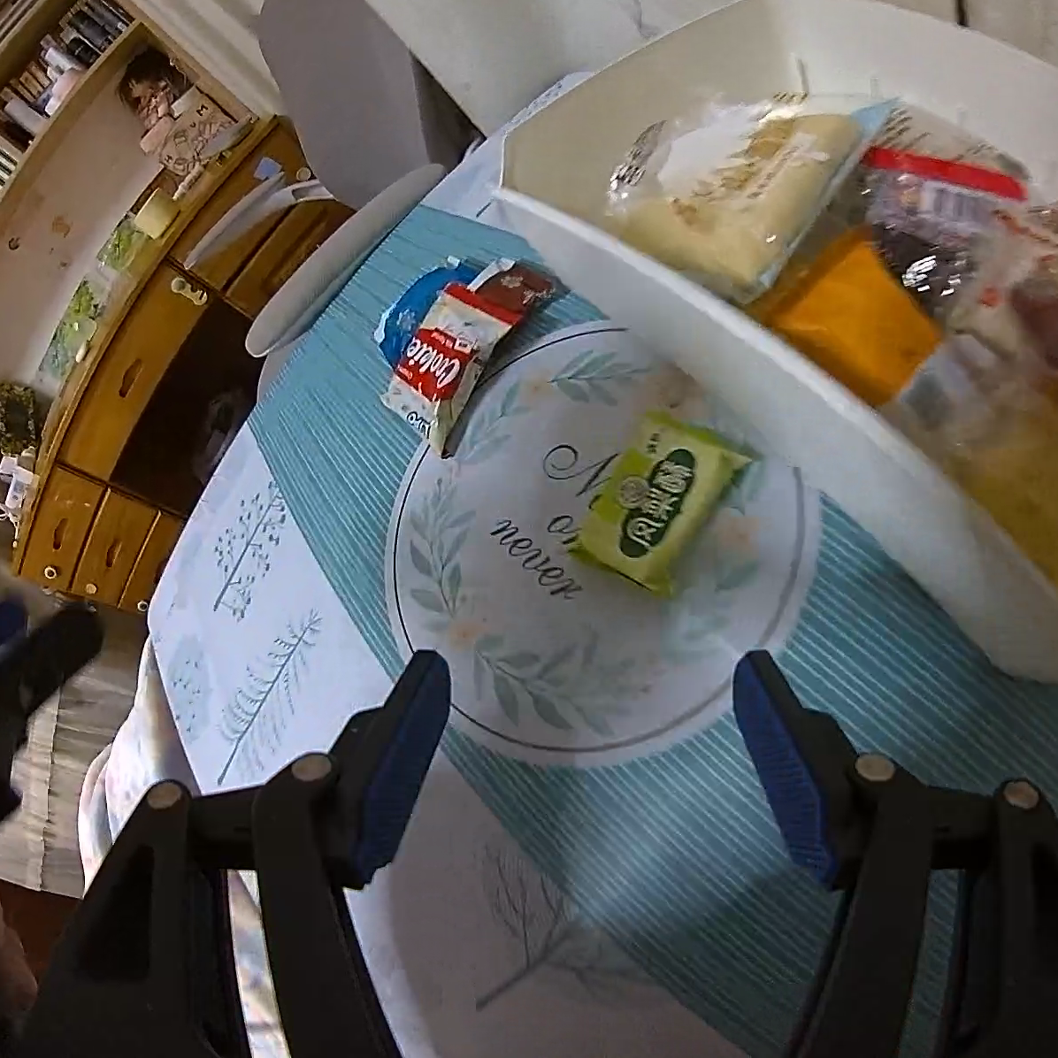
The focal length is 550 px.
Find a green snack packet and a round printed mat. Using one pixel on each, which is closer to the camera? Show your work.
Green snack packet: at (661, 502), depth: about 19.9 cm
Round printed mat: at (502, 617), depth: about 22.9 cm
Comparison: 19.9 < 22.9
Closer to the camera: green snack packet
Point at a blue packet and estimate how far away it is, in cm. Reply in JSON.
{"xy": [410, 309], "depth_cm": 29.3}
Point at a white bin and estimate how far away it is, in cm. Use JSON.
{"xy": [767, 333], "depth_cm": 12.4}
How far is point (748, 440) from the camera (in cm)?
21.1
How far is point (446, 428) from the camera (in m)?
0.264
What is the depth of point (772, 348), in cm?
12.2
